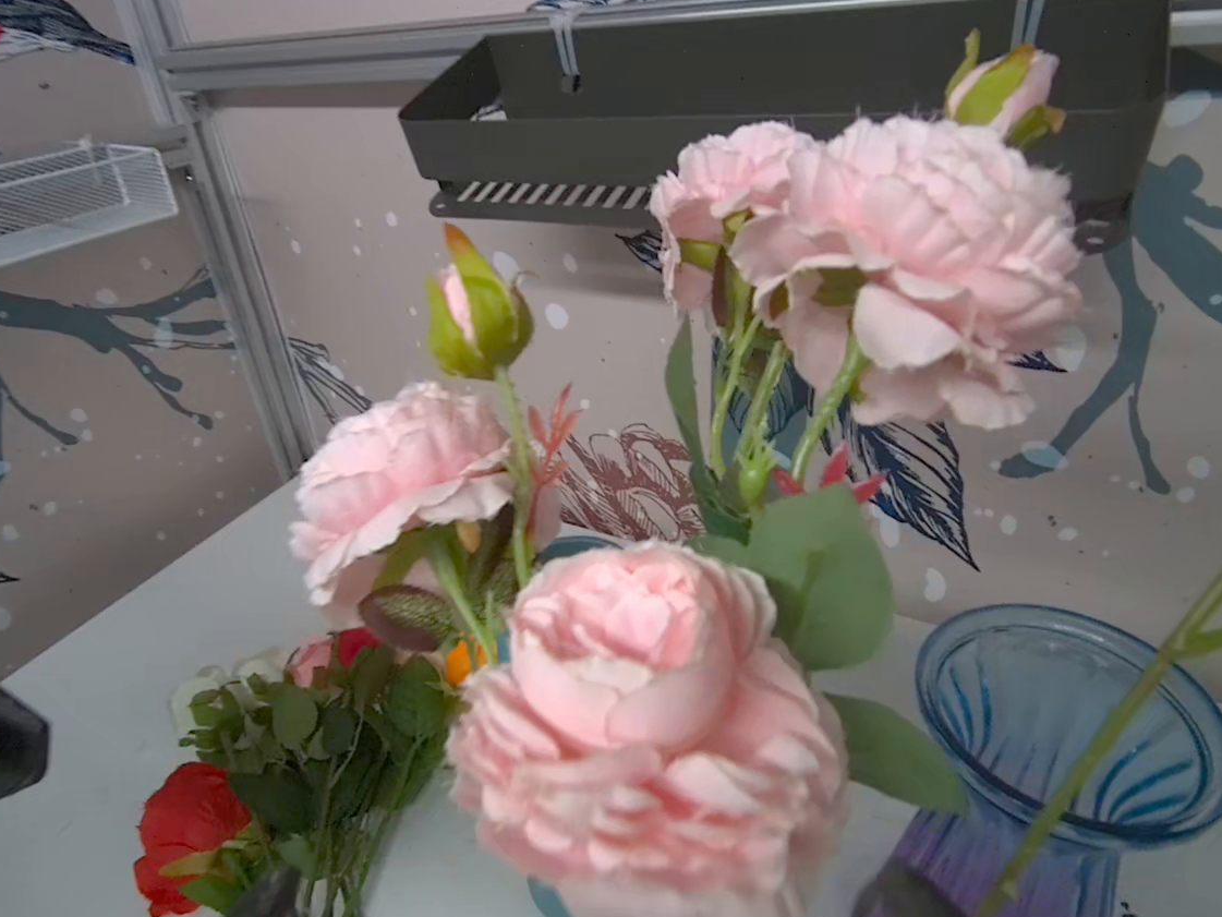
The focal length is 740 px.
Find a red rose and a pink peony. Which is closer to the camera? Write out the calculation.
Red rose: at (193, 817), depth: about 45.9 cm
Pink peony: at (650, 739), depth: about 12.2 cm
Comparison: 12.2 < 45.9
Closer: pink peony
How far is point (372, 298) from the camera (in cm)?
77.7
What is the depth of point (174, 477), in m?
0.828
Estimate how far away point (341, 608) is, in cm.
20.3
